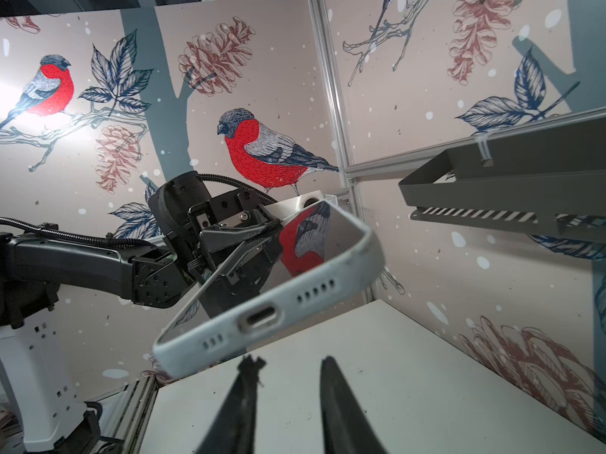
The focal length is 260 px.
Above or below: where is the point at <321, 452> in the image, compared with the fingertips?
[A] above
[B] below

[B]

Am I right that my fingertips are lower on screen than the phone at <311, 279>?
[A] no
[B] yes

[B]

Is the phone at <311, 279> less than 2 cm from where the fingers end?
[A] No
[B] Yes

[A]

